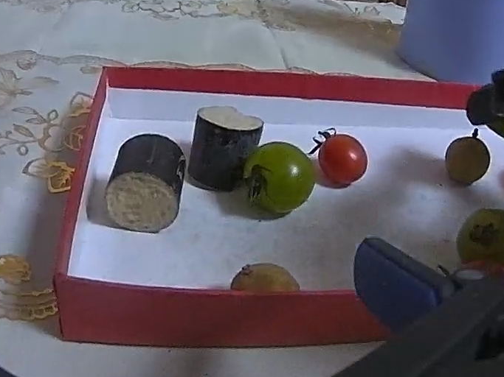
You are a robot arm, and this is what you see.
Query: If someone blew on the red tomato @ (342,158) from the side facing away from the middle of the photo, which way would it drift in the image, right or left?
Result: Left.
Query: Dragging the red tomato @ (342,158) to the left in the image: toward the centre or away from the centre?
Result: Toward the centre.
